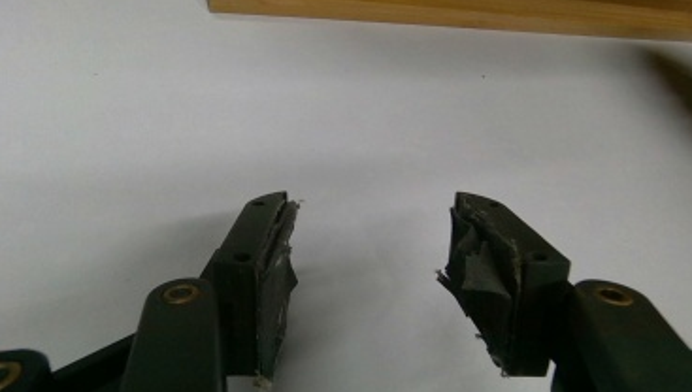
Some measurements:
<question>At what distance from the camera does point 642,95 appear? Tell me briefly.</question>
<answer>The depth of point 642,95 is 10.1in.</answer>
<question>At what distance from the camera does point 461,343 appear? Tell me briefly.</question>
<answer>The depth of point 461,343 is 5.2in.</answer>
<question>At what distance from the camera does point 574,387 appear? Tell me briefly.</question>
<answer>The depth of point 574,387 is 2.7in.</answer>
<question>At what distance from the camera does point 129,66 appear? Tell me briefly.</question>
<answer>The depth of point 129,66 is 5.5in.</answer>
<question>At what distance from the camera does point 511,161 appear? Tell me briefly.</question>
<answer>The depth of point 511,161 is 7.3in.</answer>
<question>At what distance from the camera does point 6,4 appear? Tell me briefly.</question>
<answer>The depth of point 6,4 is 5.4in.</answer>
